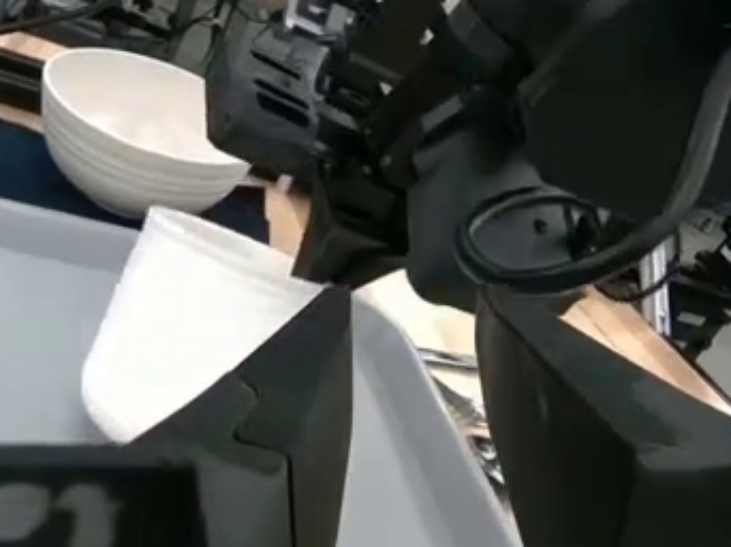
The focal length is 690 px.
1. Is the gripper going to be short of the bowl at pixel x=125, y=103 even after moving 73 centimetres in the direction it points? Reply YES or NO.
NO
2. How much lateral travel brings the tool tip in line with the bowl at pixel x=125, y=103 in centimetres?
17.7 centimetres to the left
